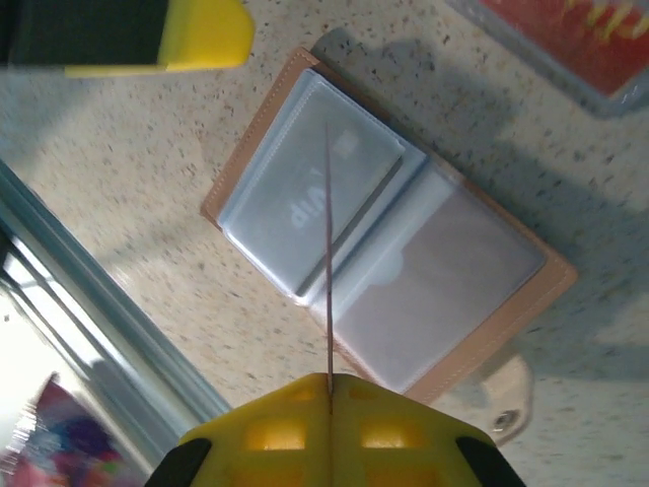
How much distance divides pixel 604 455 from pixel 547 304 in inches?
2.94

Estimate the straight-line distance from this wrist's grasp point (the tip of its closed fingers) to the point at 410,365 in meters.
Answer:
0.10

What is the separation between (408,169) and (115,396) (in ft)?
0.92

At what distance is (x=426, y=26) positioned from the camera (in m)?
0.17

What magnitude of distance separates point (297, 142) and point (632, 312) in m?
0.16

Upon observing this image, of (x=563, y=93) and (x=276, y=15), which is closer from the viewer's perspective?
(x=563, y=93)

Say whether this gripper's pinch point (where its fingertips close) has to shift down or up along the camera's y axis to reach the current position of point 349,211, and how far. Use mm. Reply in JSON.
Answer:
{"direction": "up", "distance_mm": 51}

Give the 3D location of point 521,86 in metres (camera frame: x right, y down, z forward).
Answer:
(0.078, -0.064, 0.157)

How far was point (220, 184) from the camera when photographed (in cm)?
21.7

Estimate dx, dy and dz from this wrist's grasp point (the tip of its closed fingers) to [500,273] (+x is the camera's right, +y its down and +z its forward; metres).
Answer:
(0.070, -0.024, 0.069)

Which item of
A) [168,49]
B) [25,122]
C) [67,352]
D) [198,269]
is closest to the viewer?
[168,49]

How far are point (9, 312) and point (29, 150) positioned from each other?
0.15 meters

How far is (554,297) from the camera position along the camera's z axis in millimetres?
154

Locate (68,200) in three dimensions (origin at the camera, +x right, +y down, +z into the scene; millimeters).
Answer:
(-186, -34, 284)

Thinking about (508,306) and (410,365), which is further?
(410,365)

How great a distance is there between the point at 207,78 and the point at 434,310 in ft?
0.56

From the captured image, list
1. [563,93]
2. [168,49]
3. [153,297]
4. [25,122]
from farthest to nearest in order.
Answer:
[25,122]
[153,297]
[563,93]
[168,49]

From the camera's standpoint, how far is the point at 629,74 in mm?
130

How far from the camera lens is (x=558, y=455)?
176mm

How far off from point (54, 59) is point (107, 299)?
0.732ft

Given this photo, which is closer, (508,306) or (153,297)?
(508,306)

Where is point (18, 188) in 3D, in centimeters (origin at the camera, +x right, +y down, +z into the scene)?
(-24.3, -4.7, 31.1)

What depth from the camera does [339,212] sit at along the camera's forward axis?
0.18m

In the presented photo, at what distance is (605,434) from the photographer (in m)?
0.17

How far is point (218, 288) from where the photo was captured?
240 mm

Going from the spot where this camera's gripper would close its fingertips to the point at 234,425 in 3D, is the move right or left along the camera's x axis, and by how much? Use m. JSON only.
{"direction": "left", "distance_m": 0.017}

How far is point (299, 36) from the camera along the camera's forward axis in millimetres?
191
